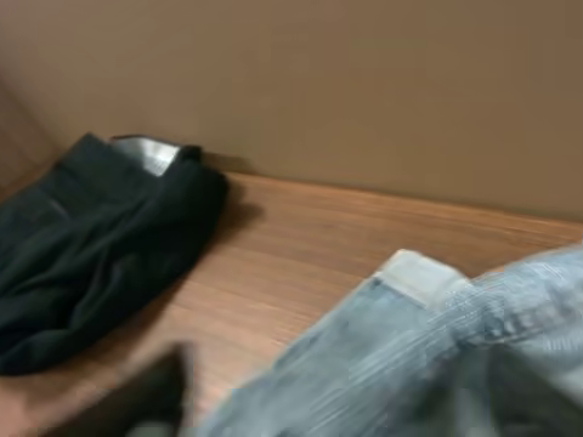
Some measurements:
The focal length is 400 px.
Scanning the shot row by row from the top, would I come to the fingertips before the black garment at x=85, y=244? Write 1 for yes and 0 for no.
0
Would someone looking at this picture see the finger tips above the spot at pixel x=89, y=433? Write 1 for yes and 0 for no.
1
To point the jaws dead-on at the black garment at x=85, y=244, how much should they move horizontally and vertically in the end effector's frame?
230 millimeters to the left; 94 millimeters down
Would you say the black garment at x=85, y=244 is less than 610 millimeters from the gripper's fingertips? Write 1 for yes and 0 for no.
1
